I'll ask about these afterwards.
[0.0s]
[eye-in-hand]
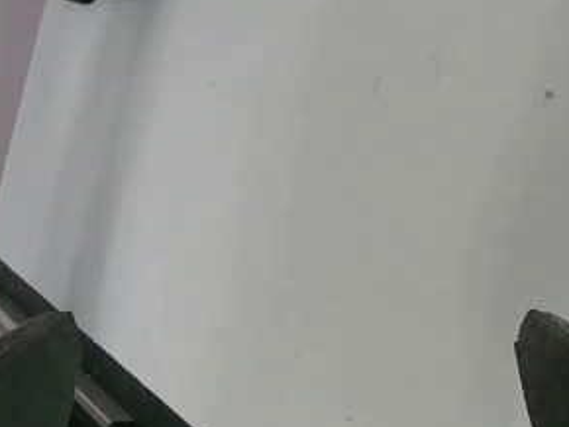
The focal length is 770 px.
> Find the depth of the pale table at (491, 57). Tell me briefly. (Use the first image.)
Roughly 0.365 m from the viewpoint.
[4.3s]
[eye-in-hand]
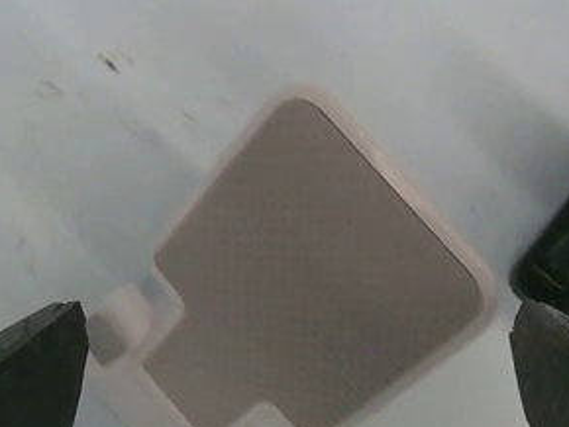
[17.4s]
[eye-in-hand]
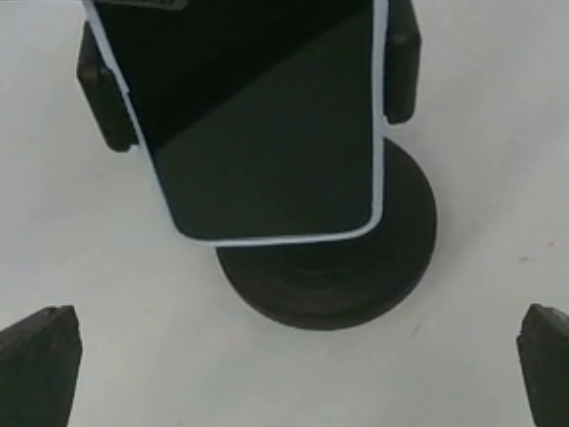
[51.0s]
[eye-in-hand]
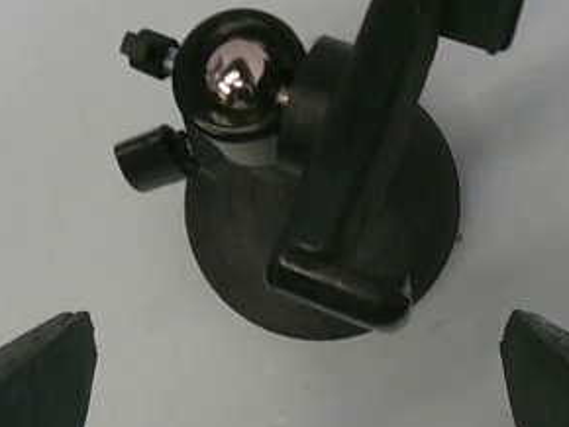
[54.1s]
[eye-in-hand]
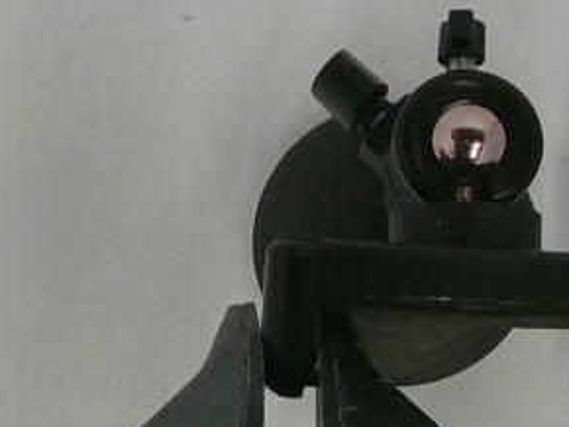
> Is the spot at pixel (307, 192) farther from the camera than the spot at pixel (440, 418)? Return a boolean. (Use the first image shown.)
True
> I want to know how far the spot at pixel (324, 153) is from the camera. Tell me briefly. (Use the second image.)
Approximately 0.156 m.
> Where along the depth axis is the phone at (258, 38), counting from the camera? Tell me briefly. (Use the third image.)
0.202 m.
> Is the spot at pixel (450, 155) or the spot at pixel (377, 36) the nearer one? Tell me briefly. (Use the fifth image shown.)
That would be the spot at pixel (450, 155).
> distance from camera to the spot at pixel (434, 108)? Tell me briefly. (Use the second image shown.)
It's 0.285 m away.
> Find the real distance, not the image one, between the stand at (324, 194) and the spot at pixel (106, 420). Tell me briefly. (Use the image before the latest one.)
I get 0.225 m.
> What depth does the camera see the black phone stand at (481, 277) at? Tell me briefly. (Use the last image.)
About 0.125 m.
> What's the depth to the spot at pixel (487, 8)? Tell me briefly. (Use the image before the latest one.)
That's 0.148 m.
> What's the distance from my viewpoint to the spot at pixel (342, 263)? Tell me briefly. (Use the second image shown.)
Estimated at 0.160 m.
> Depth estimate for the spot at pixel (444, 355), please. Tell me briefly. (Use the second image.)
About 0.155 m.
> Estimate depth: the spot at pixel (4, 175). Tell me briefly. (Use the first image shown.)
I'd estimate 0.789 m.
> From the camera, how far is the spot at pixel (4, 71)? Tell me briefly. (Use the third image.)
Somewhere near 0.476 m.
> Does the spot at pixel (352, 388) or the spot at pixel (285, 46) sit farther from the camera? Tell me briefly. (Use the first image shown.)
The spot at pixel (285, 46) is further away.
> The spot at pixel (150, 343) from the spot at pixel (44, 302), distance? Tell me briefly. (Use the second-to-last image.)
Straight line: 0.051 m.
